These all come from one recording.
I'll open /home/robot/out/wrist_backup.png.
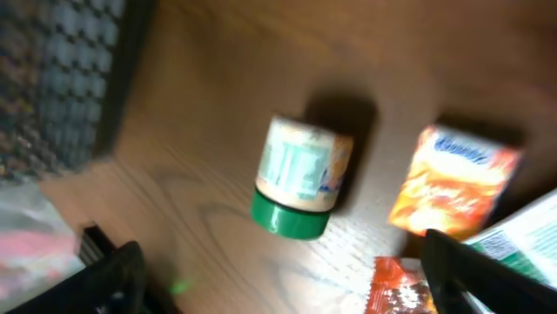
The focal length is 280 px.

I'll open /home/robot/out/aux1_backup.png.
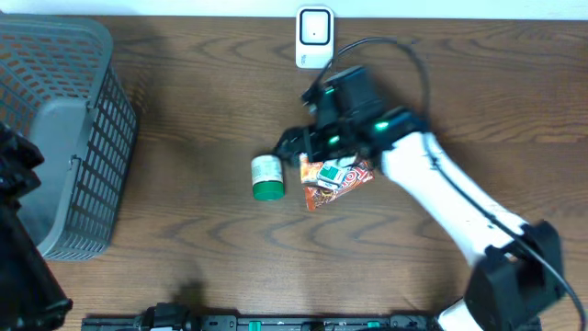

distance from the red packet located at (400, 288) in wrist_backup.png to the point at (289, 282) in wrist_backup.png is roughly 119 millimeters
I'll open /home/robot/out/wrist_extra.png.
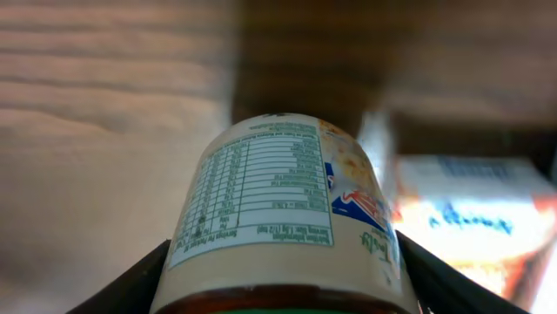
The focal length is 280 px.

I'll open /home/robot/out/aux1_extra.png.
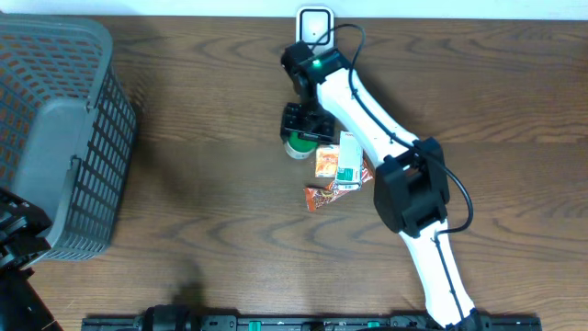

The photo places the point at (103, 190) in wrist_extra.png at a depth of 169 millimeters.
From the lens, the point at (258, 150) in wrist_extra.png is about 81 millimeters away.
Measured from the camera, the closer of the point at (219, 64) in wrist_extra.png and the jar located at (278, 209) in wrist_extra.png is the jar located at (278, 209) in wrist_extra.png.
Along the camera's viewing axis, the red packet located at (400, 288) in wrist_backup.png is 191 millimeters out.
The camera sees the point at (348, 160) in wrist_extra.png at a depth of 84 millimeters.
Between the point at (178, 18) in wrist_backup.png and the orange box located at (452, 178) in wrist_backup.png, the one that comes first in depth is the orange box located at (452, 178) in wrist_backup.png.
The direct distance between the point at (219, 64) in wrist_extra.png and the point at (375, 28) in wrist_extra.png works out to 61 millimeters.
